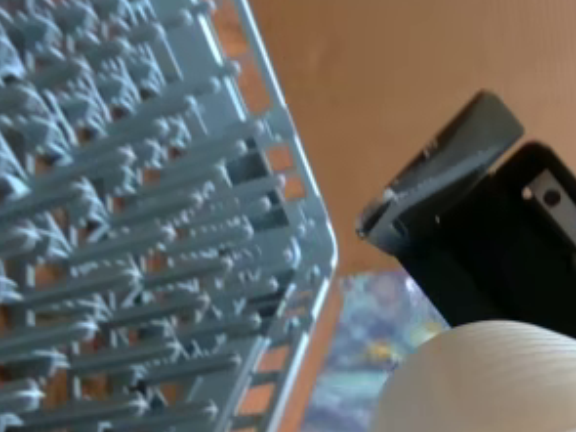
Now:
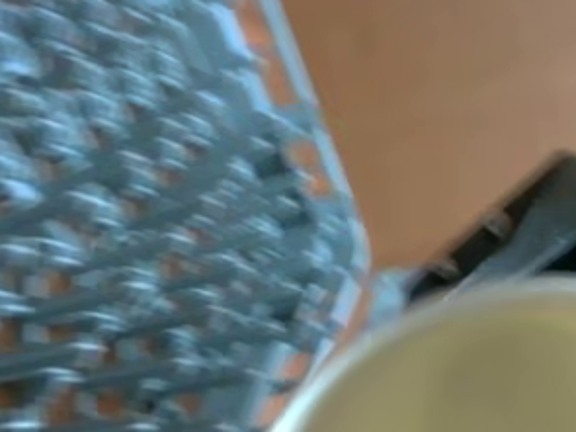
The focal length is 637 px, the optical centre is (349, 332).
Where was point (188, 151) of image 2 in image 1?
[168, 153]
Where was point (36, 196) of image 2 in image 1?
[30, 191]
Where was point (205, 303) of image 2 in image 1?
[190, 297]
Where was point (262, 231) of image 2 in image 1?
[246, 231]
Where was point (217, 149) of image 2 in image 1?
[199, 152]
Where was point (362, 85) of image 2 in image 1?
[335, 95]
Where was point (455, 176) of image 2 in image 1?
hidden
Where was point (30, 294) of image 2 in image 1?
[26, 282]
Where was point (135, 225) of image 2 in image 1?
[123, 222]
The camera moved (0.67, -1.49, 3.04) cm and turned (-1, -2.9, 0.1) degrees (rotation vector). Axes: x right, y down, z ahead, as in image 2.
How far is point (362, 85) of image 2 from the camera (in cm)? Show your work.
Match in image 1: (335, 95)
Lens distortion: small
With the camera's turn undone = (335, 95) rotated by (1, 2.9, -0.1) degrees = (367, 82)
Disparity in x = 367 - 362 = 5 px, too small to triangulate
Depth ~ 80.2 cm
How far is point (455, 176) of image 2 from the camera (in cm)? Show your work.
Match in image 1: hidden, so can't triangulate
Depth ~ 83.8 cm
